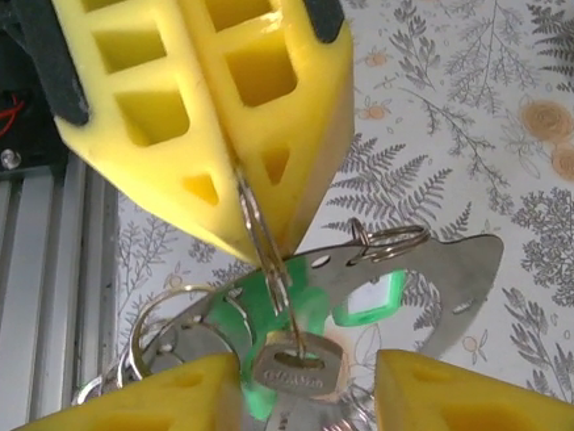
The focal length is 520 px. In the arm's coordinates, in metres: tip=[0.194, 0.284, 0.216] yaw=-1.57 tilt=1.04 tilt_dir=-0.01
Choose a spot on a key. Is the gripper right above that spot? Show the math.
Key: pixel (311, 375)
Spot straight below the gripper: (307, 391)
Error right in the picture ~ 0.001 m
Error up in the picture ~ 0.003 m
Picture right, in the arm's axes = (cos(yaw), sin(yaw)) = (cos(-1.57), sin(-1.57)) = (0.001, -1.000)
Picture up, in the arm's axes = (-sin(yaw), cos(yaw)) = (1.000, 0.001)
Move = error right * picture right + error up * picture up = 0.001 * (0.001, -1.000) + 0.003 * (1.000, 0.001) = (0.003, -0.001) m
Goal = tip + move = (0.194, 0.284) + (0.003, -0.001) = (0.197, 0.283) m
Distance to move = sqrt(0.003**2 + (-0.001)**2) = 0.003 m
Lined up (within 0.02 m)? 0.003 < 0.02, so yes
